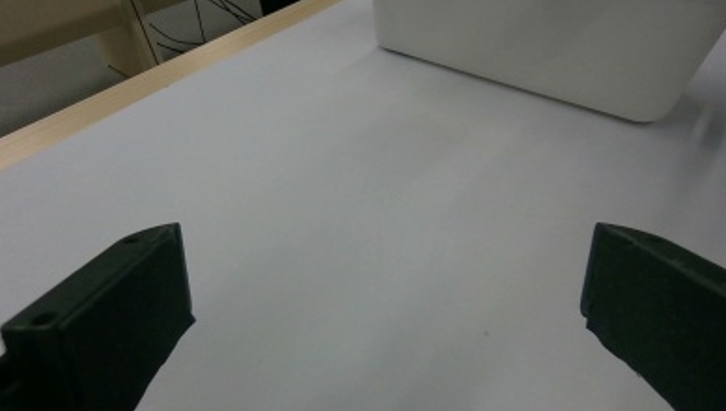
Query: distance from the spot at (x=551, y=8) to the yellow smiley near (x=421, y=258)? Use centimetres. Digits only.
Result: not in this picture
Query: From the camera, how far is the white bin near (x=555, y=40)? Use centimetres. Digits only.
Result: 30.7
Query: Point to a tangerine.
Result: tangerine not visible
